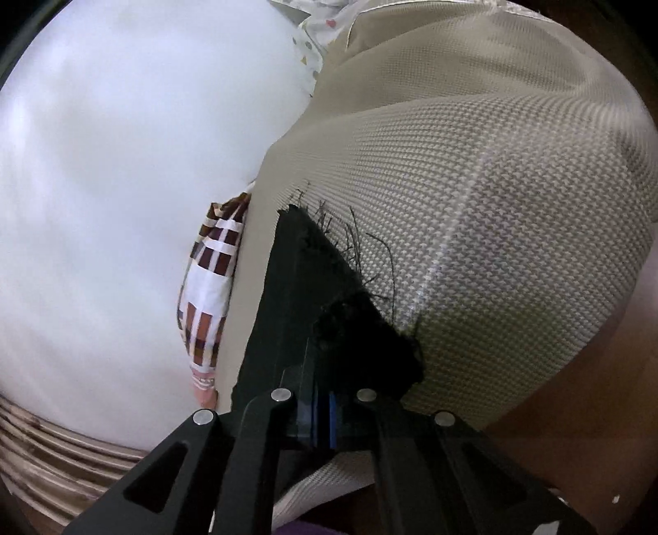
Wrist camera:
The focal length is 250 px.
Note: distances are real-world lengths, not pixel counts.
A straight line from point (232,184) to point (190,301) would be 352 mm long.
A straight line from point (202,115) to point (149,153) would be 186 mm long.
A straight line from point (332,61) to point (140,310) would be 919 mm long.
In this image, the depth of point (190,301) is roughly 624 mm.
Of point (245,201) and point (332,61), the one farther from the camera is point (245,201).
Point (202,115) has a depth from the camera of 541 mm.
